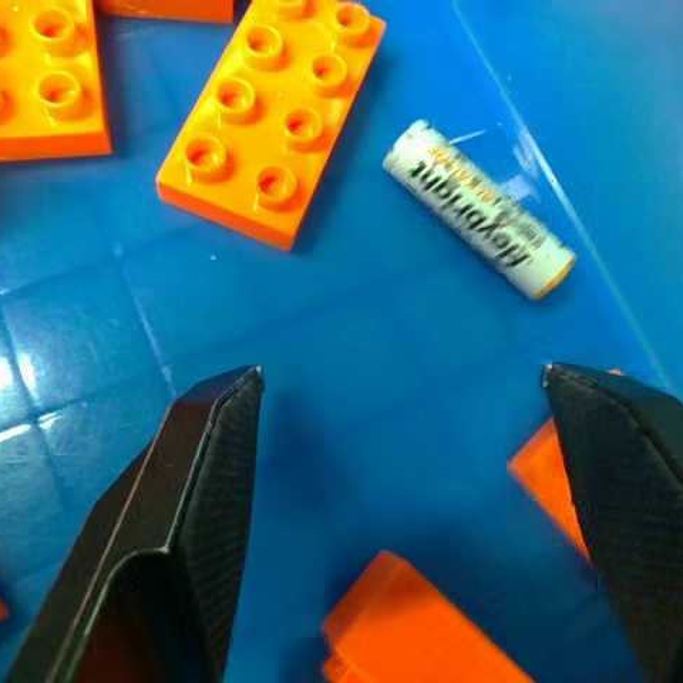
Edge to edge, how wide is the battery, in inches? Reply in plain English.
About 0.5 in, judging by the image.

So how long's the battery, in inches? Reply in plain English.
Probably 1.9 in.

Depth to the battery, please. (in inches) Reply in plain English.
The camera is 4.8 in from the battery.

